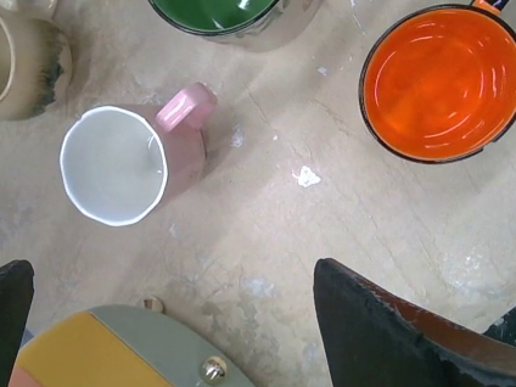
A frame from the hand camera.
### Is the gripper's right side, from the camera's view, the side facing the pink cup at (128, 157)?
No

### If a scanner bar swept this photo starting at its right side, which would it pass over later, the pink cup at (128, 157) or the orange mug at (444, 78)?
The pink cup

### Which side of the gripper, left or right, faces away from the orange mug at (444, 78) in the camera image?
Left

